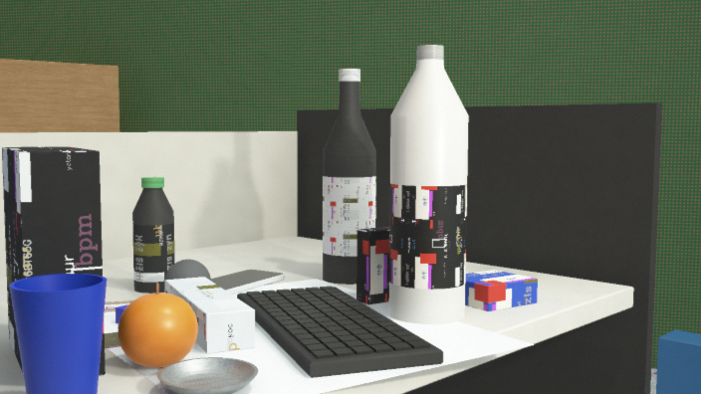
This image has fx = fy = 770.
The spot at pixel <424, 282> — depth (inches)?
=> It's about 33.9 in away.
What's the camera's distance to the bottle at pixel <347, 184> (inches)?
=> Around 42.1 in.
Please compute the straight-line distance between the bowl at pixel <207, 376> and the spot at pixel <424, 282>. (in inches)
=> It comes to 11.4 in.
